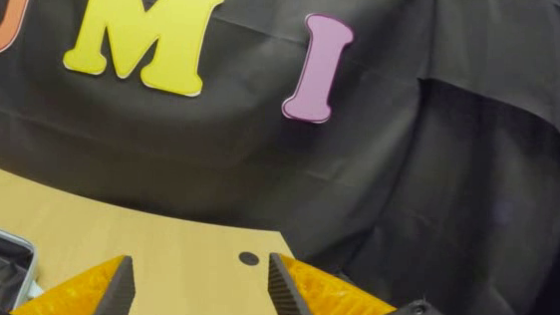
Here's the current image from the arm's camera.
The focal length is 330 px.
Distance between the table at (181, 274) and the surface at (227, 195) please
A rough figure will do. 31 cm.
What distance is the table at (181, 274) from the camera at? A rough figure will do. 64 cm.
If you measured straight from the surface at (275, 228) to the surface at (140, 213) with a ruler, what would you get? A rough figure will do. 41 cm.
How far is the surface at (166, 276) from the surface at (245, 41)? A rough figure will do. 63 cm.
Does the surface at (60, 266) lie beyond 82 cm of the camera? (yes/no) No.
